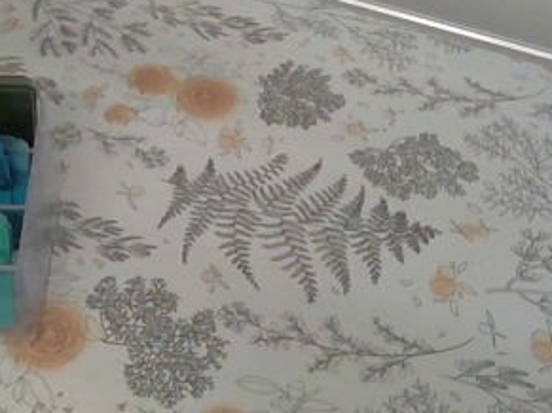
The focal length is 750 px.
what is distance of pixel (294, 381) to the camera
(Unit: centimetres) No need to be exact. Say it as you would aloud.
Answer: thirty-seven centimetres
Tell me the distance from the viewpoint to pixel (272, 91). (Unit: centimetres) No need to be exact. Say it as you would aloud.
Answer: fifty centimetres
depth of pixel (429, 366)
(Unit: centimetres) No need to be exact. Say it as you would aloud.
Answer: thirty-nine centimetres
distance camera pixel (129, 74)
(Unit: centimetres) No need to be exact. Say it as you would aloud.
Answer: fifty centimetres
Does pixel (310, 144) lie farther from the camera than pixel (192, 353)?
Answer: yes
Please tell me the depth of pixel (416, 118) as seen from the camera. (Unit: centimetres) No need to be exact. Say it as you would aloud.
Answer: forty-nine centimetres
